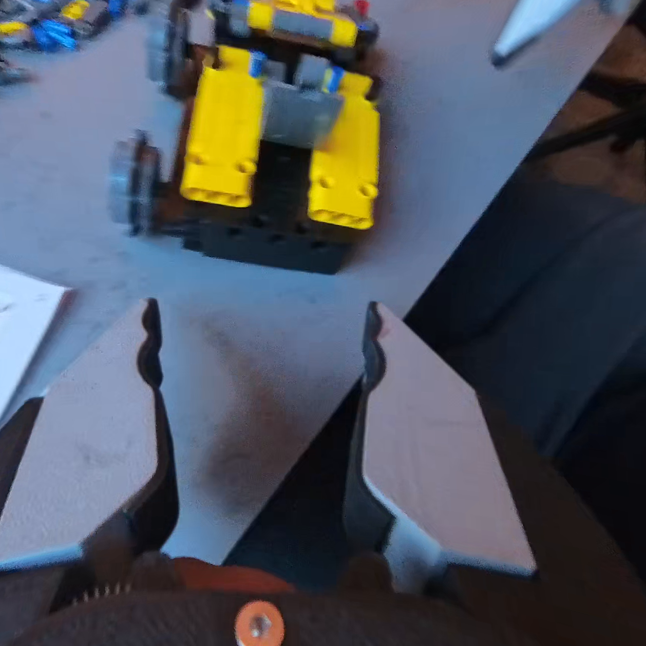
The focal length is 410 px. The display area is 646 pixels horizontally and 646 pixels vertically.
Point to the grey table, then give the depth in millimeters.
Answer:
(11, 156), 172 millimeters

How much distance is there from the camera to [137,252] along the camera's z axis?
16.7cm

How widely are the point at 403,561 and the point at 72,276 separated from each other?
0.16m

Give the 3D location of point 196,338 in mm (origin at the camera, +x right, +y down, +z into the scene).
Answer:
(-52, 6, 159)

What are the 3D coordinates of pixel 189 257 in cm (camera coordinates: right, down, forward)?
(-5.9, -2.8, 17.2)

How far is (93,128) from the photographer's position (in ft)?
0.61

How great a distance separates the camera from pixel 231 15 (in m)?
0.16

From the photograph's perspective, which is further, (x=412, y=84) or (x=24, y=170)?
(x=412, y=84)

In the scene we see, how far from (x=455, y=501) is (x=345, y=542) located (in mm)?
177

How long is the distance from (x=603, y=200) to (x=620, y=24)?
13.7 cm

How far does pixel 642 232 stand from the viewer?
0.36 m

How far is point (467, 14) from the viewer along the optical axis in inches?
10.58

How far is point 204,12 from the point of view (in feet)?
0.76

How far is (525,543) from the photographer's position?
6.7cm

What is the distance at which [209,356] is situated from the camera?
15.7 cm

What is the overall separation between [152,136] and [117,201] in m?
0.07

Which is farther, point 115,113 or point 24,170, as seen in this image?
point 115,113
